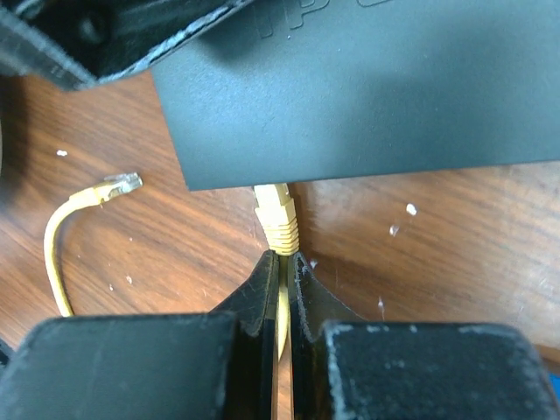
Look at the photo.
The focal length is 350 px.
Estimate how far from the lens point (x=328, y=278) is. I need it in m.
0.149 metres
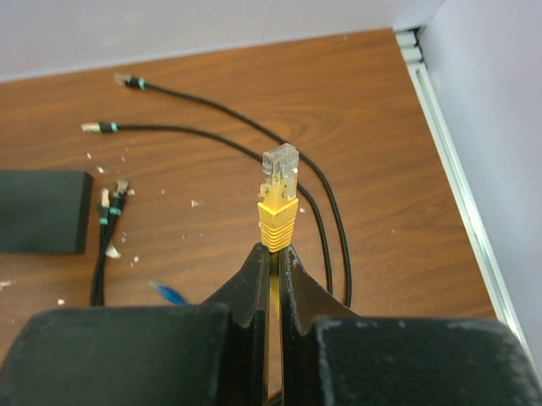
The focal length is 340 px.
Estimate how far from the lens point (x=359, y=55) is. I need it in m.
0.514 metres
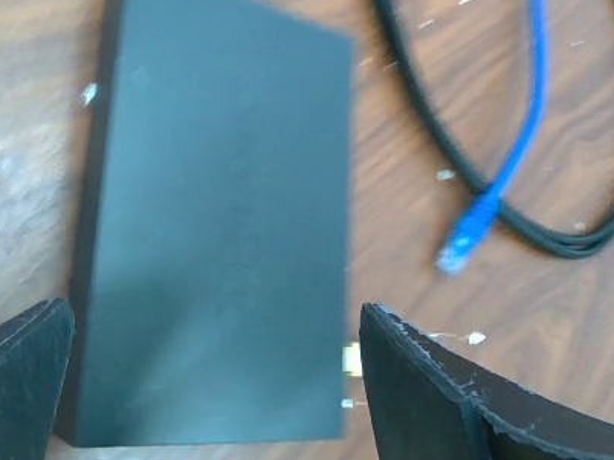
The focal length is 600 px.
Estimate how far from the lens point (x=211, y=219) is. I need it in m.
0.196 metres
